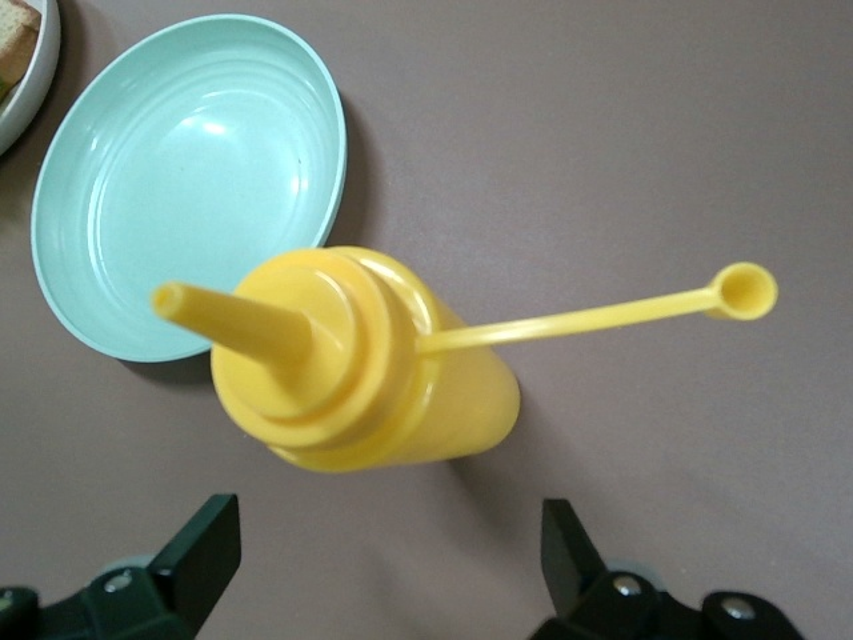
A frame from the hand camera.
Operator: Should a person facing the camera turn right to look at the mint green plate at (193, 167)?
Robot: yes
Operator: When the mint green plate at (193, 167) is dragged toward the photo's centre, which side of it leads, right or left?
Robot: right
